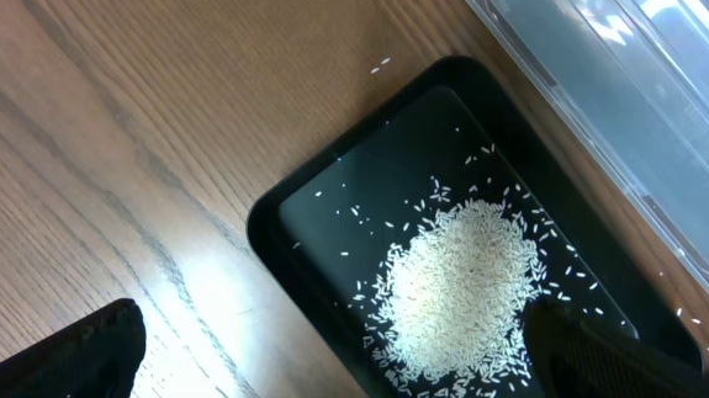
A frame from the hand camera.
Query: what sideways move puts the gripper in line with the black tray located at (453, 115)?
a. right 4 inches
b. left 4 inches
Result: a. right 4 inches
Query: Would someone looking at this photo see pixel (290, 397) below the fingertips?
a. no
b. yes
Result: b. yes
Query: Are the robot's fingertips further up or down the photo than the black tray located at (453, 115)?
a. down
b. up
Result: a. down
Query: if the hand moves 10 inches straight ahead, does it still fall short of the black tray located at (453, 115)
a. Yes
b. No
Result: b. No
